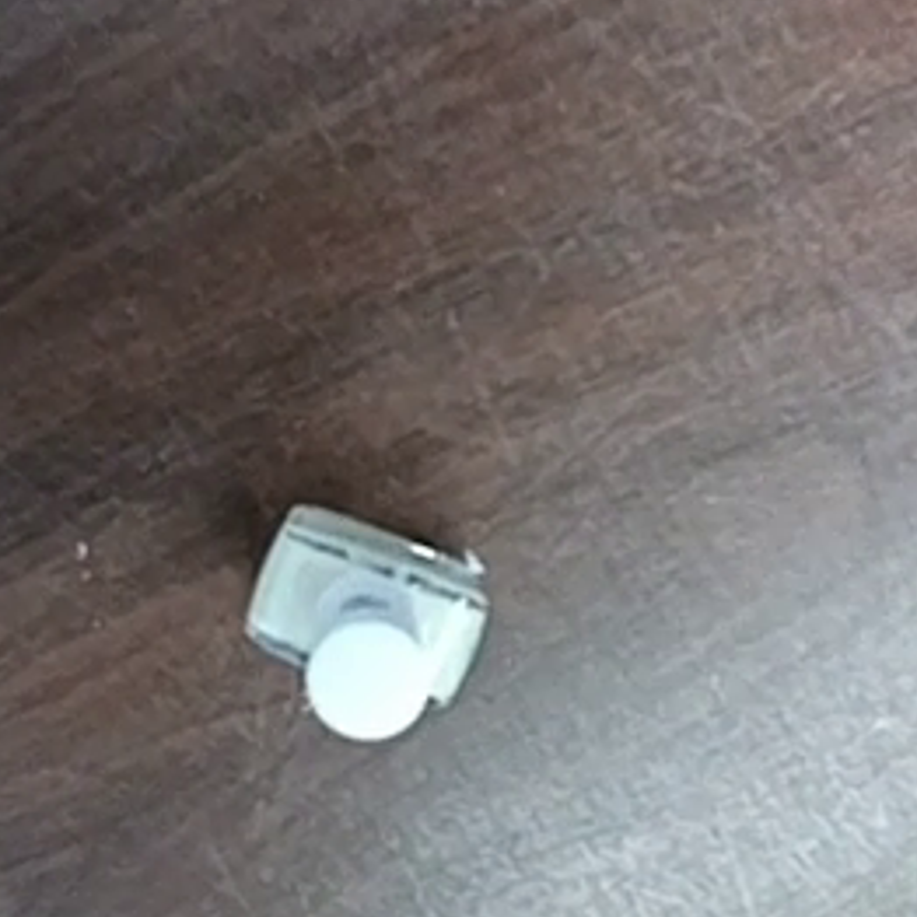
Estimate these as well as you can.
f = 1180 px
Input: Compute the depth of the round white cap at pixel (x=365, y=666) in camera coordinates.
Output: About 0.146 m.
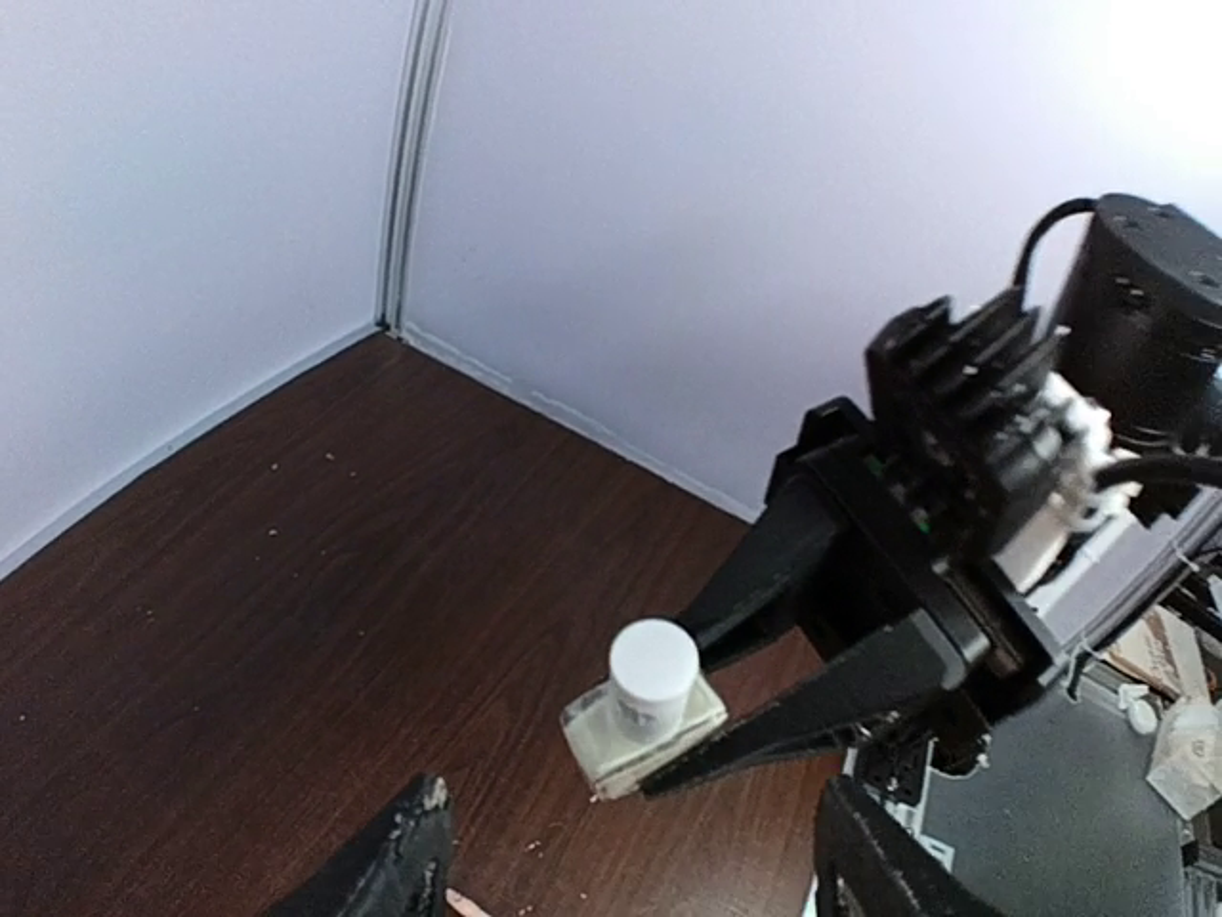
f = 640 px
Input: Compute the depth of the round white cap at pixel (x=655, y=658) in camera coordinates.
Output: About 0.111 m.
